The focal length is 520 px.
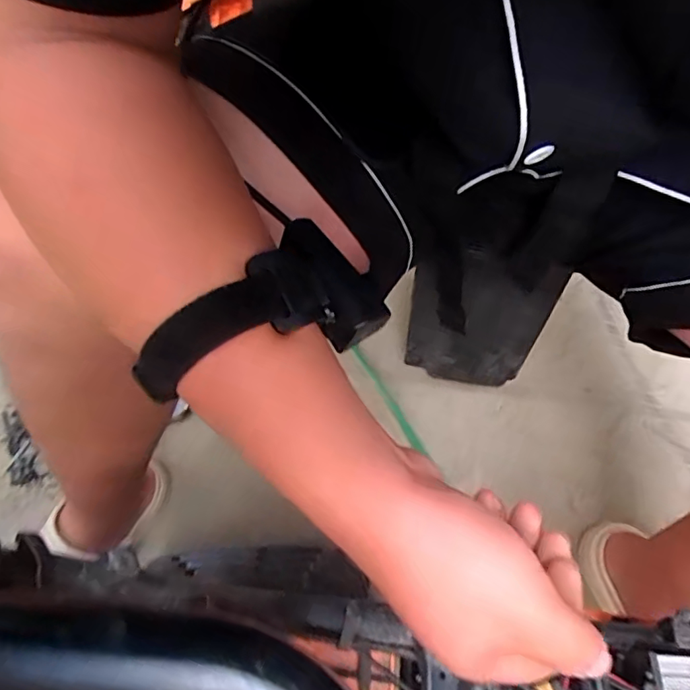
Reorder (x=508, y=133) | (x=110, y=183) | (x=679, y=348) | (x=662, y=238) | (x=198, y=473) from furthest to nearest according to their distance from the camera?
1. (x=198, y=473)
2. (x=679, y=348)
3. (x=662, y=238)
4. (x=508, y=133)
5. (x=110, y=183)

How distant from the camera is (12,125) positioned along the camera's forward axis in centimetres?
20.0

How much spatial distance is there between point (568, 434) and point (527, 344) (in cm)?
19.3

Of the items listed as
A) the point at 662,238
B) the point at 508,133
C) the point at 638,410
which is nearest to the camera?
the point at 508,133

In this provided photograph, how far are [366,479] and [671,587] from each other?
50.7cm

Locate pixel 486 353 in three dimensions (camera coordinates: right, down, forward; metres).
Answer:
(0.188, 0.012, 0.699)

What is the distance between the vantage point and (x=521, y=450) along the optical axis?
75.9 centimetres

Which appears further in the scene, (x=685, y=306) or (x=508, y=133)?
(x=685, y=306)

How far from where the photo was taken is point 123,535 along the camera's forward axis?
2.064 feet

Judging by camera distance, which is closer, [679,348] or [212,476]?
[679,348]

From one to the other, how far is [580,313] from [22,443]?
2.842ft

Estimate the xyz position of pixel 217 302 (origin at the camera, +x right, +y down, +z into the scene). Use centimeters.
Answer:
(-5.1, -1.7, 20.9)

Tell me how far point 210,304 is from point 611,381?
76.4cm

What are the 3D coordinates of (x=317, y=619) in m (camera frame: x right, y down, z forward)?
(-0.022, 0.219, 0.409)

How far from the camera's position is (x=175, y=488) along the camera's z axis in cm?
69.1

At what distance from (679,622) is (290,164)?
1.525ft

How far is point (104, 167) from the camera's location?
0.669 feet

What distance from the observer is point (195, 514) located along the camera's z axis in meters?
0.697

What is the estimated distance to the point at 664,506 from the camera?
2.433 ft

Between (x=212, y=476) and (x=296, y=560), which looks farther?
(x=212, y=476)

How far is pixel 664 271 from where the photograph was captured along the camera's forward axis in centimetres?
40.9

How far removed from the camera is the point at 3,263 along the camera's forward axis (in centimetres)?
26.4

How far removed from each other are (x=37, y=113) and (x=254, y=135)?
0.134 meters
